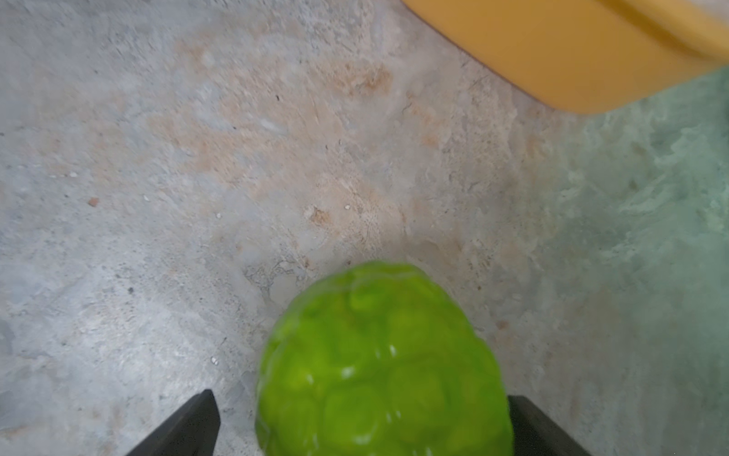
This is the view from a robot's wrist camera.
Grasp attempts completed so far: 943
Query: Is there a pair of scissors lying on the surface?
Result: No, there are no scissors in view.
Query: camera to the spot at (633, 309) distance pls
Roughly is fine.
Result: approx. 15 centimeters
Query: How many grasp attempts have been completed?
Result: 943 grasp attempts
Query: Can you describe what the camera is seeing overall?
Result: The camera looks down on a mottled grey surface with brownish patches and a greenish tint on the right. A bumpy, bright green rounded object is at the bottom, with dark gripper tips on either side of it. Part of a smooth yellow-orange object shows in the upper right corner.
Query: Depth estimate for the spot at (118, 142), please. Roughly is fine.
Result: approx. 12 centimeters
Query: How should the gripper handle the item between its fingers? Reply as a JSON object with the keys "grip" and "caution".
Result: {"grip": "close evenly on both sides with gentle force", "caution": "the surface is bumpy and rounded, so check that it does not slip before lifting"}
